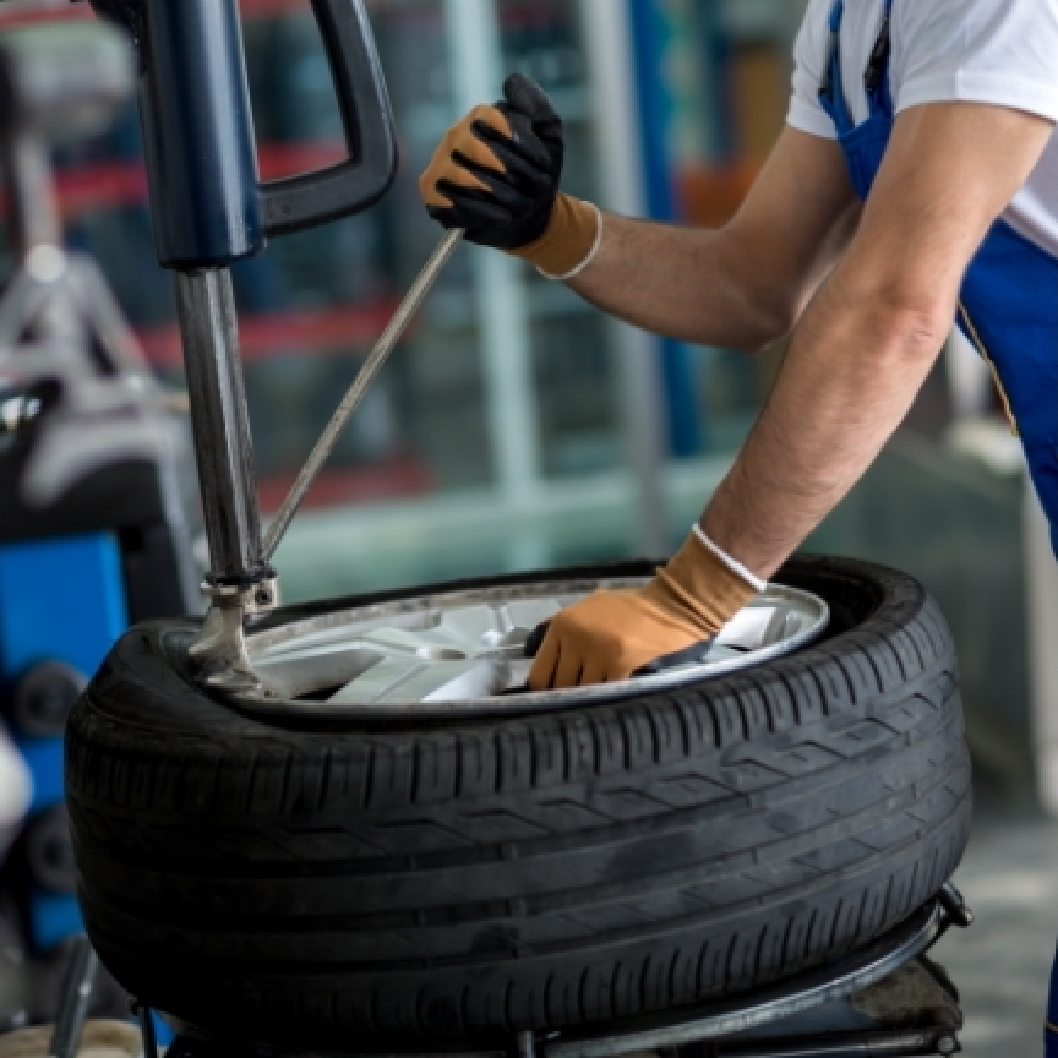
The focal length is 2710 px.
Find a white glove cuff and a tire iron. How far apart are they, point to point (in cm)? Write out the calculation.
White glove cuff: at (731, 562), depth ≈ 192.1 cm
Tire iron: at (361, 388), depth ≈ 192.0 cm
Offset in the image plane ≈ 29.0 cm
Depth offset = 192.1 - 192.0 = 0.1 cm
Distance = √(offset in the image plane² + depth offset²) = √(29.0² + 0.1²) = 29.0 cm
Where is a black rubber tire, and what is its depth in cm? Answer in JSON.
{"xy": [517, 838], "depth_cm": 165.2}
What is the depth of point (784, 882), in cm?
169.8
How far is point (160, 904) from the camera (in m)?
1.74
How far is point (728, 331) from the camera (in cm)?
243.6
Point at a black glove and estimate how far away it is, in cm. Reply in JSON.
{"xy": [500, 170], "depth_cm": 214.8}
